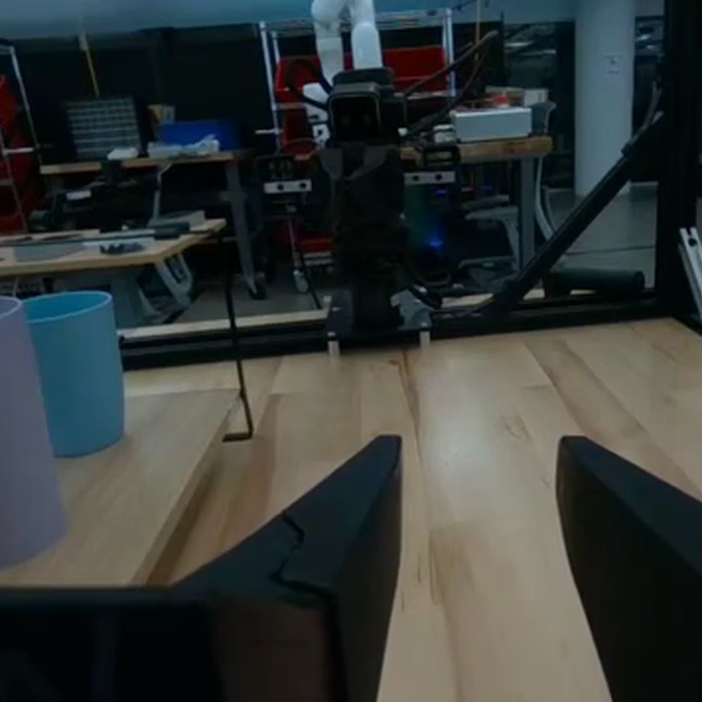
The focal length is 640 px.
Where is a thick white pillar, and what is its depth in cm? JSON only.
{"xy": [594, 77], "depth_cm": 456.4}
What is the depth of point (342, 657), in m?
0.061
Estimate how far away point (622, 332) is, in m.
0.717
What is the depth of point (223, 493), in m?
0.444
